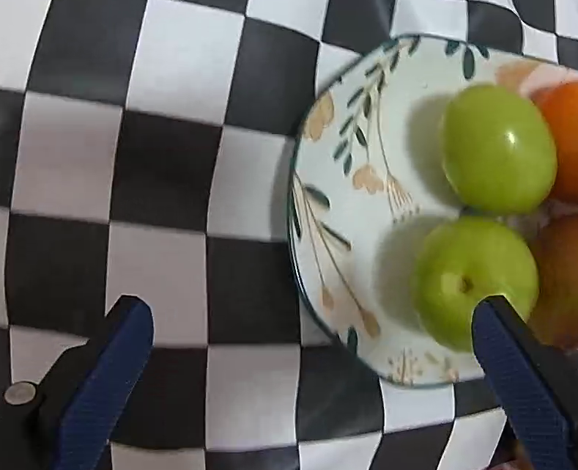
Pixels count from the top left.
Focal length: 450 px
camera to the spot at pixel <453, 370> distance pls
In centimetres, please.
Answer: 18.9 centimetres
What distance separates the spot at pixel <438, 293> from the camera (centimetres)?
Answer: 16.4 centimetres
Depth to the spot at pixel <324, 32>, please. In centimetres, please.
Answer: 18.0 centimetres
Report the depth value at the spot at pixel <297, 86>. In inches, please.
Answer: 7.0 inches
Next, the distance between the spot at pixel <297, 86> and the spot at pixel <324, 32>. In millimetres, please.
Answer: 28 millimetres
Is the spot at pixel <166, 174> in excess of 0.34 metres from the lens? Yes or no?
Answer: No
